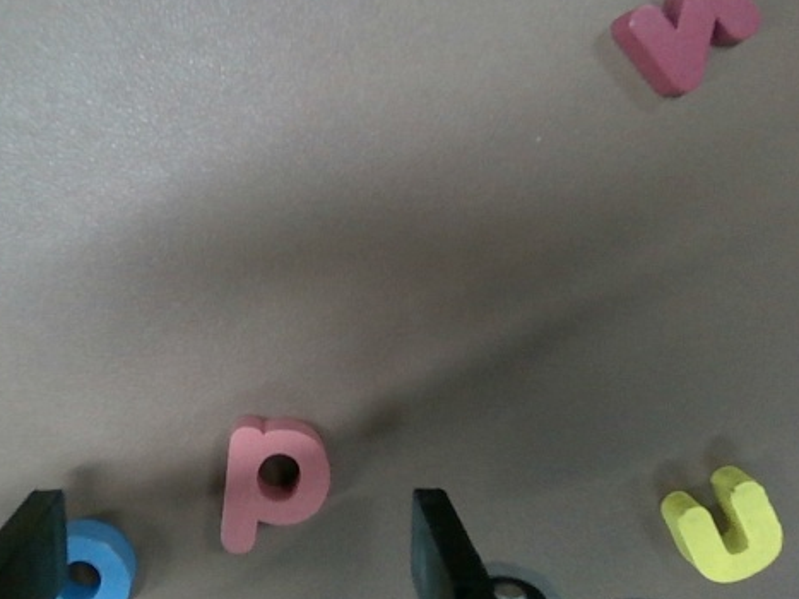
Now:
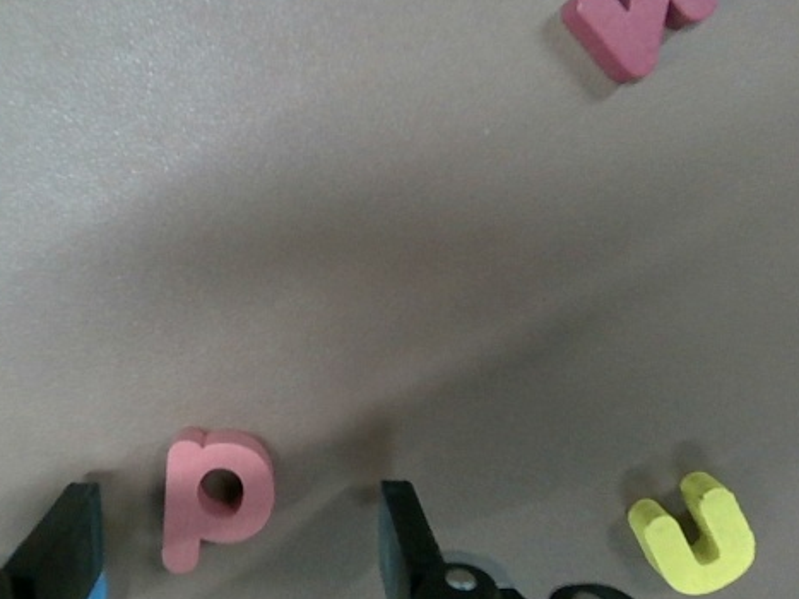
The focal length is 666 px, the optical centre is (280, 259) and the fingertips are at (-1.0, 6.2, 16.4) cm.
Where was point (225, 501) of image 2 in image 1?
[281, 485]
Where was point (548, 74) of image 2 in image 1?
[598, 86]
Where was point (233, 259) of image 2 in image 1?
[297, 253]
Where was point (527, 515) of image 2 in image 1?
[565, 505]
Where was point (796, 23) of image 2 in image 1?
out of view
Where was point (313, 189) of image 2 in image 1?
[374, 189]
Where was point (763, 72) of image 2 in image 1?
out of view
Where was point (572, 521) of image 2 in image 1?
[607, 510]
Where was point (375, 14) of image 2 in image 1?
[437, 26]
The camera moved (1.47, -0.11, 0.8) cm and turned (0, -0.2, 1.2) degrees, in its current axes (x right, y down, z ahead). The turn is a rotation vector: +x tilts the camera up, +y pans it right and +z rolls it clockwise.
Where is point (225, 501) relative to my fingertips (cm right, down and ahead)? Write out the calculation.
Match in image 1: (281, 485)
Lens distortion: small
Without the rotation = (281, 485) rotated by (0, 0.2, -1.2) degrees = (288, 485)
Parallax in x = 288 − 225 = 63 px
Pixels from centre = 288 − 280 = 8 px
Depth = (focal length × move right − pixels from centre × move ahead) ÷ parallax = (666 × 1.47 − 8 × 0.8) ÷ 63 = (979.02 − 6.4) ÷ 63 = 972.62 ÷ 63 = 15.4 cm
Right of the camera = (x − centre x) × depth ÷ focal length = (225 − 280) × 15.4 ÷ 666 = -1.3 cm
Down from the camera = (y − centre y) × depth ÷ focal length = (501 − 259) × 15.4 ÷ 666 = 5.6 cm
From the fingertips = (right, down, depth) − fingertips = (-1.3, 5.6, 15.4) − (-1.0, 6.2, 16.4) = (-0.3, -0.6, -1.0) cm
Between the fingers? yes
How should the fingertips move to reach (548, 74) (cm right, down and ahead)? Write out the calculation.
Match in image 1: (598, 86)
Lens distortion: small
Without the rotation = (598, 86) rotated by (0, 0.2, -1.2) degrees = (597, 79)
Parallax in x = 597 − 548 = 49 px
Pixels from centre = 597 − 280 = 317 px
Depth = (focal length × move right − pixels from centre × move ahead) ÷ parallax = (666 × 1.47 − 317 × 0.8) ÷ 49 = (979.02 − 253.6) ÷ 49 = 725.42 ÷ 49 = 14.8 cm
Right of the camera = (x − centre x) × depth ÷ focal length = (548 − 280) × 14.8 ÷ 666 = 6.0 cm
Down from the camera = (y − centre y) × depth ÷ focal length = (74 − 259) × 14.8 ÷ 666 = -4.1 cm
From the fingertips = (right, down, depth) − fingertips = (6.0, -4.1, 14.8) − (-1.0, 6.2, 16.4) = (7.0, -10.3, -1.6) cm
Between the fingers? no
